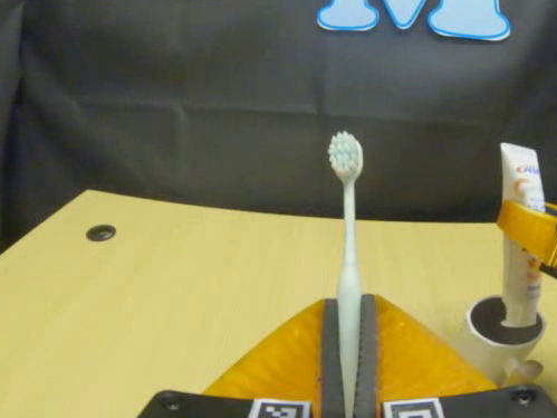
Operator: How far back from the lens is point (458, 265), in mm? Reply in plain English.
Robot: 552 millimeters from the camera.
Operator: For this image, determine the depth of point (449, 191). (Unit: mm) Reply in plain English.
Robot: I'd say 791 millimeters.
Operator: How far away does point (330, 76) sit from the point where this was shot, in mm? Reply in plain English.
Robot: Close to 703 millimeters.
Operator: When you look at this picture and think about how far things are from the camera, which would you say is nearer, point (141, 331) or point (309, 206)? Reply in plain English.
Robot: Point (141, 331), by the look of it.
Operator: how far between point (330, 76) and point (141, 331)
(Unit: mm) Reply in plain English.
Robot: About 646 millimeters apart.
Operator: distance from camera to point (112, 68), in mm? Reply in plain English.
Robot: 769 millimeters, roughly.
